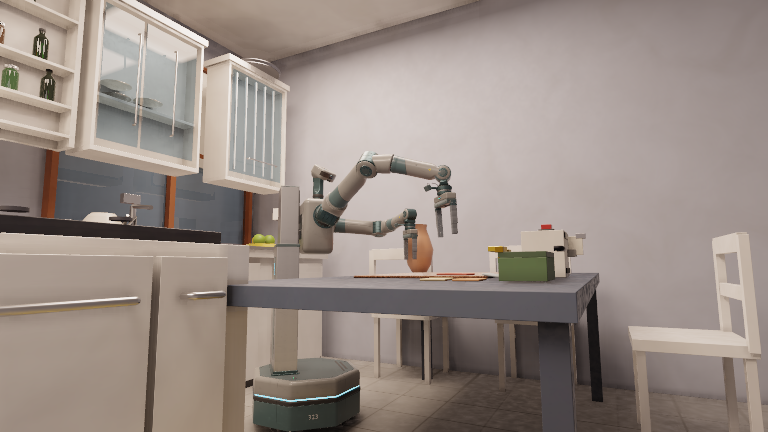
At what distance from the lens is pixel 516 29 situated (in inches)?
133.09

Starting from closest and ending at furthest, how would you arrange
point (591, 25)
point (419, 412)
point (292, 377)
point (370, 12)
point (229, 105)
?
1. point (292, 377)
2. point (419, 412)
3. point (591, 25)
4. point (229, 105)
5. point (370, 12)

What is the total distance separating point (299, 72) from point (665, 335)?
149.85 inches

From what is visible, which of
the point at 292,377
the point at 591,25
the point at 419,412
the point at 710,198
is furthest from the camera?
the point at 591,25

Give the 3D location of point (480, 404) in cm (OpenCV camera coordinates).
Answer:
(56.8, 110.9, 252.5)

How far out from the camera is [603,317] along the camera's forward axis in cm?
290.4

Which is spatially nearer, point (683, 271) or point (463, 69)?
point (683, 271)

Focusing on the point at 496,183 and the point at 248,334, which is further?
the point at 496,183

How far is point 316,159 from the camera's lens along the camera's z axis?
164.04 inches

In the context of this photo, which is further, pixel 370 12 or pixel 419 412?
pixel 370 12

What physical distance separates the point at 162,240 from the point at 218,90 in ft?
8.878

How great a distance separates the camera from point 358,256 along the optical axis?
383.9 cm

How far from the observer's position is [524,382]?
2.992 m

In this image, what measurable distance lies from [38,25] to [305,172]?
2.233 m

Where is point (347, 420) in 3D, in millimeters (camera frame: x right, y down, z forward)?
(-194, 1086, 2278)

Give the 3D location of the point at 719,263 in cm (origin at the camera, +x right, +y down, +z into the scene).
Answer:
(165.7, 23.5, 211.9)

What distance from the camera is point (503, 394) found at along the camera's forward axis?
271.8cm

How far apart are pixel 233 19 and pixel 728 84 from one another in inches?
148.97

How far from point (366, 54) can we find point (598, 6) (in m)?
1.944

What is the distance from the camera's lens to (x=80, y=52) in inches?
99.63

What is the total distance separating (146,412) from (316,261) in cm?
267.3

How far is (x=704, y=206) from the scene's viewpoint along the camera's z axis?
2.708 metres

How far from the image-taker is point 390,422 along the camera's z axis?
88.38 inches
